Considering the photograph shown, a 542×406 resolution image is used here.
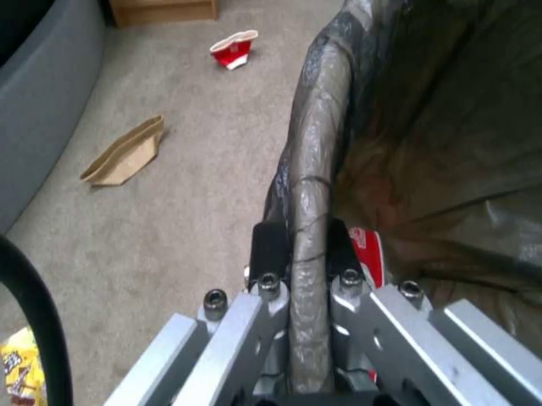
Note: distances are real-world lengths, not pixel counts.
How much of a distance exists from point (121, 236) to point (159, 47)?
2.044ft

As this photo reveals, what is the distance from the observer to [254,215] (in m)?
0.611

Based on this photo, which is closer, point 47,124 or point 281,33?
point 47,124

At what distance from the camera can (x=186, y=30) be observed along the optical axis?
1045mm

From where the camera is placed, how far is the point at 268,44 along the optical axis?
3.225 feet

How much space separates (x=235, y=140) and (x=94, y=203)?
1.156 feet

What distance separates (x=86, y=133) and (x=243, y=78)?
1.521ft

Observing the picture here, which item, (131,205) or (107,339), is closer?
(107,339)

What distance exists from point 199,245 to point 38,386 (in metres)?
0.298

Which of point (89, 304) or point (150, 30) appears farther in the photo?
point (150, 30)

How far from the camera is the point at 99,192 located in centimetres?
64.7

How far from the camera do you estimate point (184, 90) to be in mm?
849

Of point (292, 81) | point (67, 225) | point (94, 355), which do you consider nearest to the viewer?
point (94, 355)

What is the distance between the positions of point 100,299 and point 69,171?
1.026 ft

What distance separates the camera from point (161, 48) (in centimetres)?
97.5

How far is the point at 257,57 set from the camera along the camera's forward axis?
940 mm

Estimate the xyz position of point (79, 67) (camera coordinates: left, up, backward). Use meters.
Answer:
(0.524, 0.289, -0.751)

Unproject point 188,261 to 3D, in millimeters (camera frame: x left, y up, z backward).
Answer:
(164, -82, -556)

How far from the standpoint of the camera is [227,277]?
0.533 meters

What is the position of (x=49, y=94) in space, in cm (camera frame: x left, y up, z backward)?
(52.2, 20.1, -64.8)

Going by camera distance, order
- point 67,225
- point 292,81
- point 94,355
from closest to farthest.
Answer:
point 94,355, point 67,225, point 292,81

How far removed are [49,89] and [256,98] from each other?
0.513 metres

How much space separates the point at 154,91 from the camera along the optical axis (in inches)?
33.27
